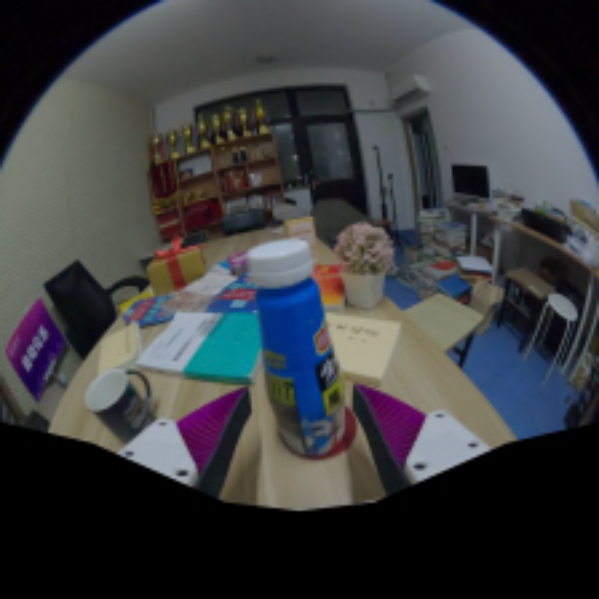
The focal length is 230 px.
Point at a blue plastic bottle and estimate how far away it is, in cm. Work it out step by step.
Pixel: (300, 354)
Opposite edges: (262, 355), (330, 341)
Span in pixels = √((330 - 262)² + (355 - 341)²) = 69 px
True span ≈ 4.9 cm
Distance = focal length × true span / span in pixels = 230 × 4.9 / 69 = 16.3 cm
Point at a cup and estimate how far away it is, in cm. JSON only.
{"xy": [118, 402], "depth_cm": 18.1}
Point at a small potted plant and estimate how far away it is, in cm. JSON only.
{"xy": [365, 263], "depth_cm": 39.7}
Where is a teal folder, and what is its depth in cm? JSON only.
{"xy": [236, 343], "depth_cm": 39.5}
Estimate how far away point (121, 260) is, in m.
1.903
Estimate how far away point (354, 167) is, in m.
2.956
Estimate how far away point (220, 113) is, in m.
2.331
